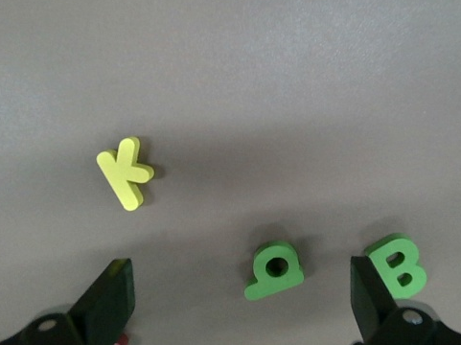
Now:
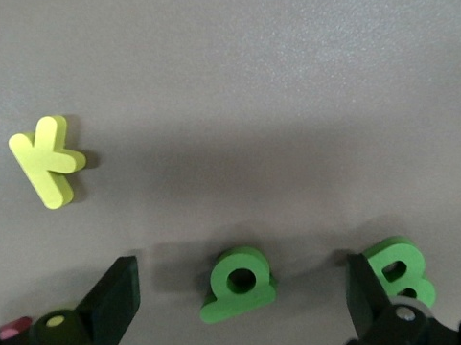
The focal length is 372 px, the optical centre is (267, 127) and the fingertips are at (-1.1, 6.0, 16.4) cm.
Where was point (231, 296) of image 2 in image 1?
[269, 279]
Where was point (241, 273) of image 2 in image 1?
[276, 261]
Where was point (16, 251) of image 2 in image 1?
[97, 244]
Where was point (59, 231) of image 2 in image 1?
[133, 228]
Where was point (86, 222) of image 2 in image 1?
[153, 221]
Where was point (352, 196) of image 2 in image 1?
[364, 192]
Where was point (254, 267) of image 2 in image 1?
[287, 256]
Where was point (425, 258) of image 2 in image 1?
[419, 249]
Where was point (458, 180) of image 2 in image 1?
[452, 177]
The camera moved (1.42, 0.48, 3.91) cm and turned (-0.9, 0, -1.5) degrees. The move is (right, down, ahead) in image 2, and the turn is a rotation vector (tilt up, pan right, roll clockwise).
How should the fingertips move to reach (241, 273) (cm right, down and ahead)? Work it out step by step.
Same point in image 1: (276, 261)
Lens distortion: small
Without the rotation = (276, 261) rotated by (0.9, 0, 1.5) degrees = (273, 255)
Parallax in x = 273 − 241 = 32 px
Pixels from centre = 273 − 267 = 6 px
Depth = (focal length × move right − pixels from centre × move ahead) ÷ parallax = (372 × 1.42 − 6 × 3.91) ÷ 32 = (528.24 − 23.46) ÷ 32 = 504.78 ÷ 32 = 15.8 cm
Right of the camera = (x − centre x) × depth ÷ focal length = (241 − 267) × 15.8 ÷ 372 = -1.1 cm
Down from the camera = (y − centre y) × depth ÷ focal length = (273 − 127) × 15.8 ÷ 372 = 6.2 cm
From the fingertips = (right, down, depth) − fingertips = (-1.1, 6.2, 15.8) − (-1.1, 6.0, 16.4) = (0.0, 0.2, -0.6) cm
Would closing now pinch that exact spot? yes
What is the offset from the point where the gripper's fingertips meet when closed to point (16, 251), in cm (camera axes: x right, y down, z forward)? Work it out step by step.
Same point in image 1: (97, 244)
Lens distortion: small
Without the rotation = (97, 244) rotated by (0.9, 0, 1.5) degrees = (95, 233)
Parallax in x = 95 − 16 = 79 px
Pixels from centre = 95 − 267 = -172 px
Depth = (focal length × move right − pixels from centre × move ahead) ÷ parallax = (372 × 1.42 − (-172) × 3.91) ÷ 79 = (528.24 − (-672.52)) ÷ 79 = 1200.76 ÷ 79 = 15.2 cm
Right of the camera ≈ -10.4 cm
Down from the camera ≈ 5.2 cm
From the fingertips = (right, down, depth) − fingertips = (-10.4, 5.2, 15.2) − (-1.1, 6.0, 16.4) = (-9.3, -0.8, -1.2) cm
Would closing now pinch that exact spot? no
